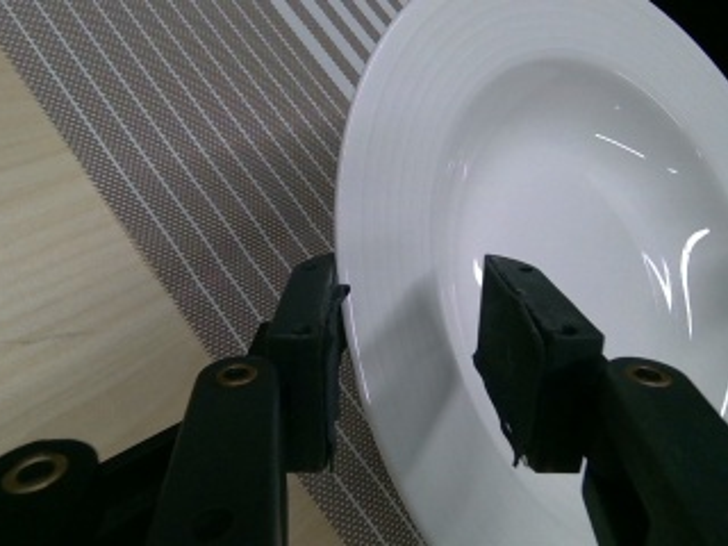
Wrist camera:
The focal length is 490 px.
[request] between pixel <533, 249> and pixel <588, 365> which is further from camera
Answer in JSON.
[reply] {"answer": "pixel <533, 249>"}
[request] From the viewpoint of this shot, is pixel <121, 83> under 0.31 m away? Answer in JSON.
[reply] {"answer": true}
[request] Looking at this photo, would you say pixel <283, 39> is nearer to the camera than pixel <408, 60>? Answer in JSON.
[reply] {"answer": false}
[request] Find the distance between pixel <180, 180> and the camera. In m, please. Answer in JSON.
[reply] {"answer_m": 0.222}
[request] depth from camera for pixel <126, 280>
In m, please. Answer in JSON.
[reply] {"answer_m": 0.193}
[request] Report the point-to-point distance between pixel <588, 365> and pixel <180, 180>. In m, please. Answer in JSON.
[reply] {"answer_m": 0.196}
